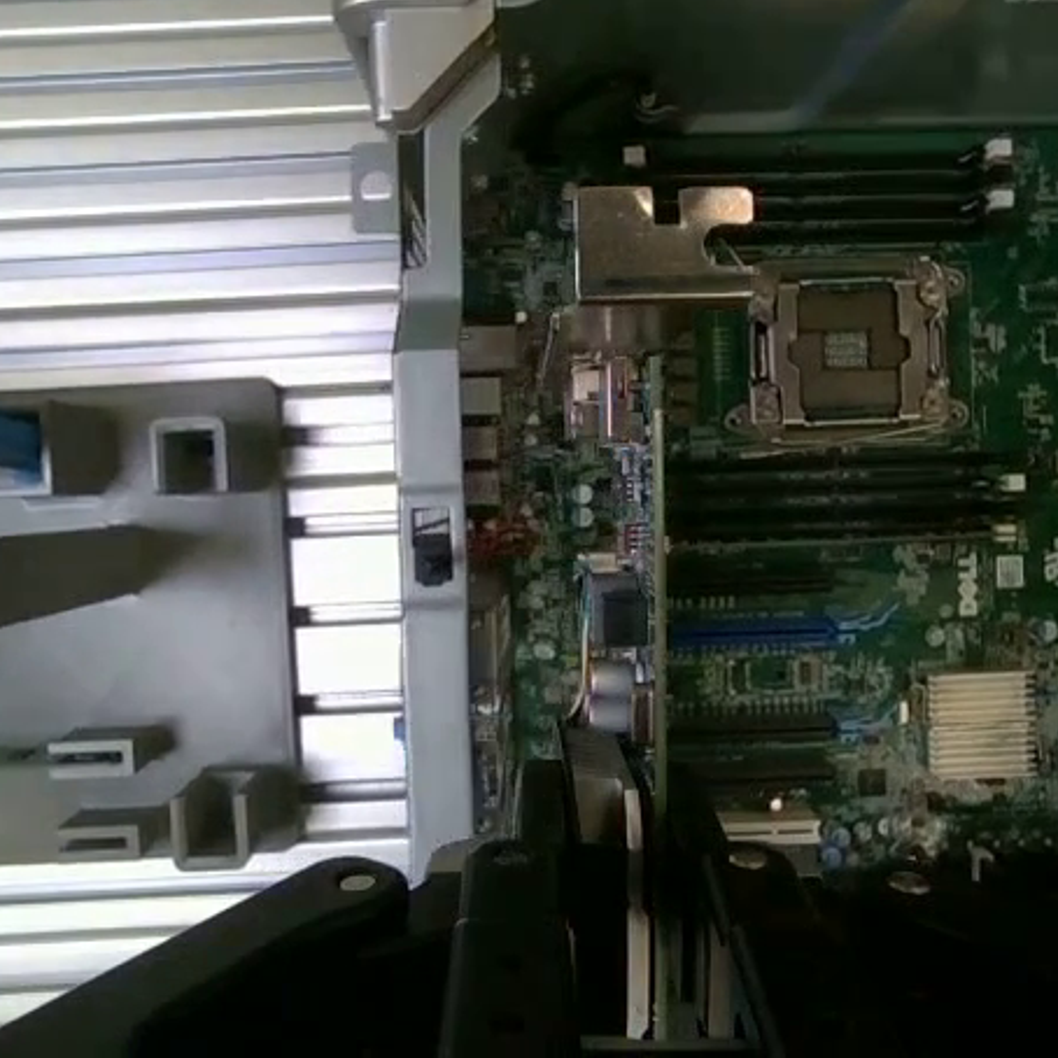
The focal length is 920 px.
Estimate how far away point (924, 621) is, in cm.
38.5
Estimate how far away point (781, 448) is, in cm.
38.0
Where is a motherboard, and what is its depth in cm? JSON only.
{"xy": [826, 488], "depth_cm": 38.0}
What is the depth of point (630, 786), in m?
0.146
